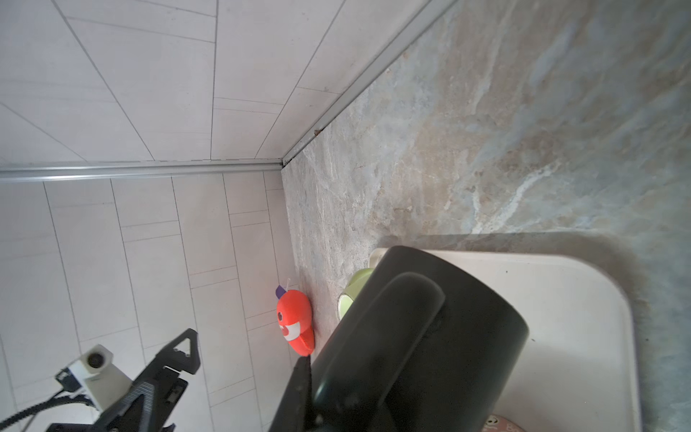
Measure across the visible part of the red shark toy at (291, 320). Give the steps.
Actual size ≈ 8.6 cm
Edge pixels: (278, 322), (311, 319)
Apparent size = sqrt((311 - 278)^2 + (322 - 319)^2) = 33 px
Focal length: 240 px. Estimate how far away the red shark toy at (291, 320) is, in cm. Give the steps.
Distance = focal length * actual size / apparent size = 240 * 8.6 / 33 = 62.5 cm
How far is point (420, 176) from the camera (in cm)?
29.5
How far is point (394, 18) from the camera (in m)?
0.27
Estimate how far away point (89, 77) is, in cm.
29.4
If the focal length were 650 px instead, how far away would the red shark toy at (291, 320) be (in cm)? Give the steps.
Distance = focal length * actual size / apparent size = 650 * 8.6 / 33 = 169.4 cm
